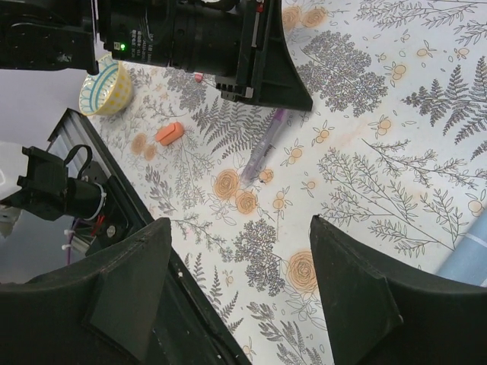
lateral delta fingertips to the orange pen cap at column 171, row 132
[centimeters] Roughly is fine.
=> left 11 centimeters
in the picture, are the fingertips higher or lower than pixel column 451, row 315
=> higher
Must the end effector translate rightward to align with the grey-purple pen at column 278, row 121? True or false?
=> true
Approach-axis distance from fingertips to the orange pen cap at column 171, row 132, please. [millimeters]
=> 264 millimeters
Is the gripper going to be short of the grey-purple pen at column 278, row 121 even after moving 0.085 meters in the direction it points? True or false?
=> true
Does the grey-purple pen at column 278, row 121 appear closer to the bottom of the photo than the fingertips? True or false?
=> false
